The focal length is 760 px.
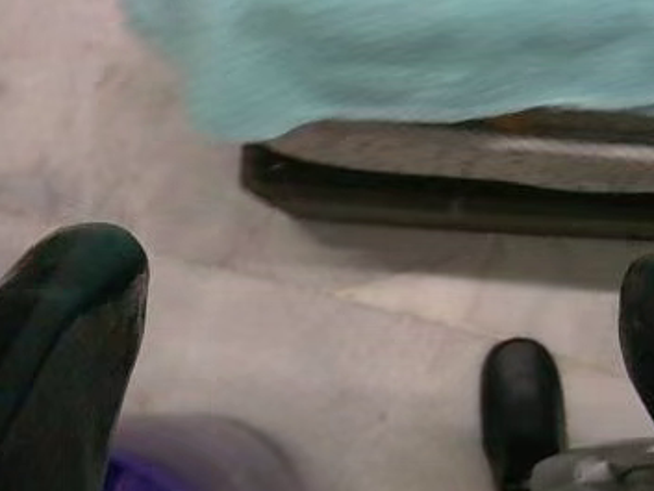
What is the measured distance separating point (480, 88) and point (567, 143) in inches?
2.47

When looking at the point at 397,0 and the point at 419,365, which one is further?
the point at 419,365

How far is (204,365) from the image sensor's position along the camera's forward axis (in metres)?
0.677

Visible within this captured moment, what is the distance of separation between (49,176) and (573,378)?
504 millimetres

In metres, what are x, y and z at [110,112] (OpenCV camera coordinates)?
(-0.202, -0.124, 0.703)

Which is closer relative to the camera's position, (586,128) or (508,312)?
(586,128)

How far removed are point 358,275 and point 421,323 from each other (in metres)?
0.069

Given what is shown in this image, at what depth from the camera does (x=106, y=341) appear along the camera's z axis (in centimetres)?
8.5

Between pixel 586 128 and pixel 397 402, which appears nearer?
pixel 586 128

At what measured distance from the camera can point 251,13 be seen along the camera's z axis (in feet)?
0.786

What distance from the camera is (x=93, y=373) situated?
81 mm

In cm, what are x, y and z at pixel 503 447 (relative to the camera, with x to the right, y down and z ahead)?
(13.9, 16.0, 59.7)

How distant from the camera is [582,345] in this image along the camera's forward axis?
0.633 metres

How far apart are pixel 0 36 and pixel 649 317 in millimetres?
760

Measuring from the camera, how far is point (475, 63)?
0.241m

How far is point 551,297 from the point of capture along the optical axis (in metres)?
0.640

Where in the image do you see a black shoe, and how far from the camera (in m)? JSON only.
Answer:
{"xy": [523, 427], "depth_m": 0.593}

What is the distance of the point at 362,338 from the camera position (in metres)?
0.664
